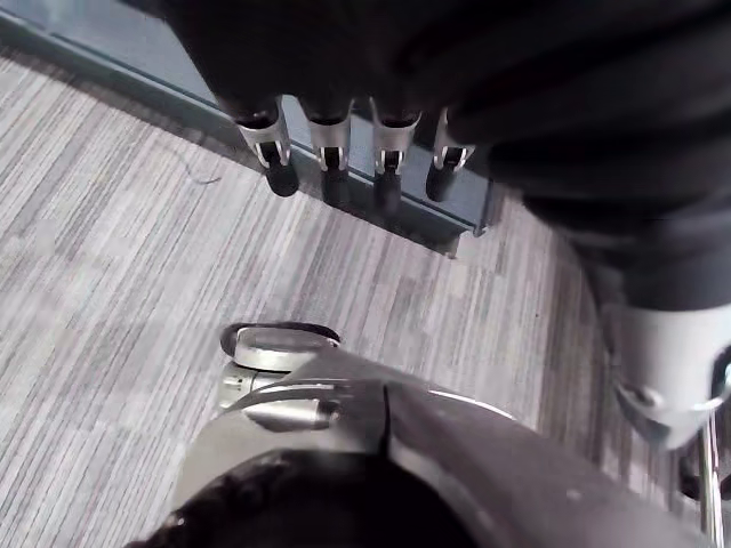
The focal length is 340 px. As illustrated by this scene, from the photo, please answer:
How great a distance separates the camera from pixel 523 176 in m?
0.072

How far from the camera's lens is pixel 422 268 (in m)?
0.685

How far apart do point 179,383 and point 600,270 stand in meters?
0.594

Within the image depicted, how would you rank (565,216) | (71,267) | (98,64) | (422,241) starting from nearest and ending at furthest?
1. (565,216)
2. (98,64)
3. (71,267)
4. (422,241)

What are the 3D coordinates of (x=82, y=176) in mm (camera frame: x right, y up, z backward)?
(-468, 172, -554)

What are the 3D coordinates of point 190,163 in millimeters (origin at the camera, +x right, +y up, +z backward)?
(-322, 210, -605)

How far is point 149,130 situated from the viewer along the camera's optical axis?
0.597 m

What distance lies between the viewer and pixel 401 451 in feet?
0.358

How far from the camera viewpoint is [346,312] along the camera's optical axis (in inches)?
24.56

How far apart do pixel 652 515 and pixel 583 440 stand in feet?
2.363

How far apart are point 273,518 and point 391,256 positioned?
58.9cm

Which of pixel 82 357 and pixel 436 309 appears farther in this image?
pixel 436 309

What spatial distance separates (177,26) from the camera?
0.225 ft

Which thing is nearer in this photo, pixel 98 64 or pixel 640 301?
pixel 640 301

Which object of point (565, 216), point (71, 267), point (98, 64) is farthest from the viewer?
point (71, 267)

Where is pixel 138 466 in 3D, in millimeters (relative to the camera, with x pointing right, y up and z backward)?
(-338, -261, -496)

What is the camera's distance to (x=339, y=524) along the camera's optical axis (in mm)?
95

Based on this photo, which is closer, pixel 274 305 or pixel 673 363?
pixel 673 363

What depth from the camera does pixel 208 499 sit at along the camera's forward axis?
103 mm

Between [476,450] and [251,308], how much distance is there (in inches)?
20.91

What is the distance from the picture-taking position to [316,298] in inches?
24.21

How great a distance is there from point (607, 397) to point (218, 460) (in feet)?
2.728

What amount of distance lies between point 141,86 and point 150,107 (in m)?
0.114
